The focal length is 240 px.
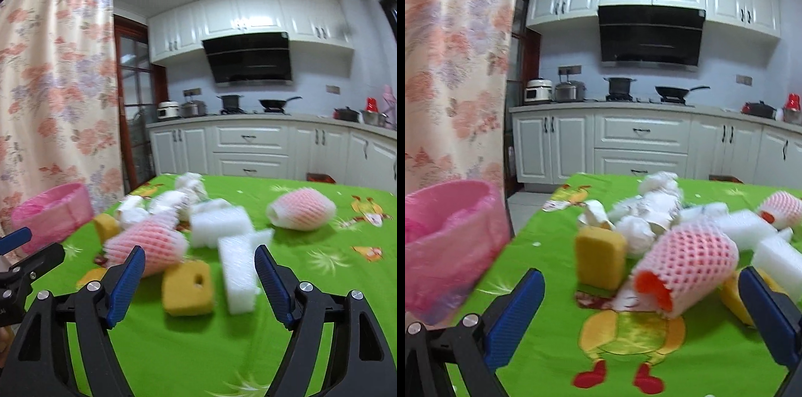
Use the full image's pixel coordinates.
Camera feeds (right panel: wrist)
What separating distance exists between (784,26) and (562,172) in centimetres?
240.8

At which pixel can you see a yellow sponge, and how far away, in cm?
(601, 259), 23.3 cm

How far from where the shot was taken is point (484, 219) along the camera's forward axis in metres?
0.27

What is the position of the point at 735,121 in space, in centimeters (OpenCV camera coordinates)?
(97.3, -59.7, 150.7)

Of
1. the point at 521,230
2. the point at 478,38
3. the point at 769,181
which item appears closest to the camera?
the point at 521,230

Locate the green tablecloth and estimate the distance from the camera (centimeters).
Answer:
[719, 373], 13.9 centimeters

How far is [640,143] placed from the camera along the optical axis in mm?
1754

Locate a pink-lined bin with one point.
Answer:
(436, 236)

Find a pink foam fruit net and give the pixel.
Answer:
[689, 259]

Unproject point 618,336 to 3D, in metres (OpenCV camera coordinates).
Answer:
(0.010, 0.127, 0.191)

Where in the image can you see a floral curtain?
[413,87]

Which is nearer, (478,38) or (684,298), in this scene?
(684,298)

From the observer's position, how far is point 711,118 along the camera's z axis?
1.55 m

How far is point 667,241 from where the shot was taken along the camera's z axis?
222mm

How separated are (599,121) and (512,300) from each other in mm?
1789

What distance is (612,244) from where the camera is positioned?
225mm

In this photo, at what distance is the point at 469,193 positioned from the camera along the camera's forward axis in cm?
38.4

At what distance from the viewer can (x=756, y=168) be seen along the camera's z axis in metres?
1.58

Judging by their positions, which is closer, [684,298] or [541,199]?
[684,298]

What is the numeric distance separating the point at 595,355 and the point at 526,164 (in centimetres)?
204.5

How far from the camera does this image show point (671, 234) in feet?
0.76

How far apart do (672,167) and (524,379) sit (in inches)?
69.57
